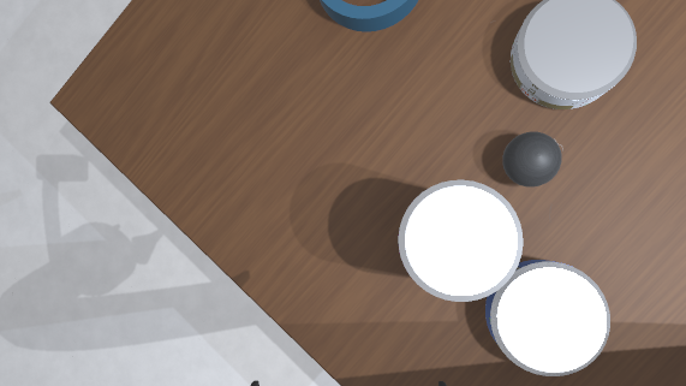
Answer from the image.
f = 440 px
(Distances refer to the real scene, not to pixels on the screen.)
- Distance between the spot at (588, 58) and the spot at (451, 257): 195 millimetres
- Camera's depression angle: 79°
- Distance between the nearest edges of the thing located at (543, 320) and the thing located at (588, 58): 123 millimetres
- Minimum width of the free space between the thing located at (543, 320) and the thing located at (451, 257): 14 millimetres
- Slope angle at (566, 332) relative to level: 0°
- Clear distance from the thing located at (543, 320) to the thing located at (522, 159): 57 millimetres
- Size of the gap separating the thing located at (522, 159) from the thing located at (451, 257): 30 millimetres
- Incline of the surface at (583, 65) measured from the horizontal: 0°
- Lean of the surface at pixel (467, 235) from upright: 90°
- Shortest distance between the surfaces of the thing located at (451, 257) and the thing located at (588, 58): 95 millimetres
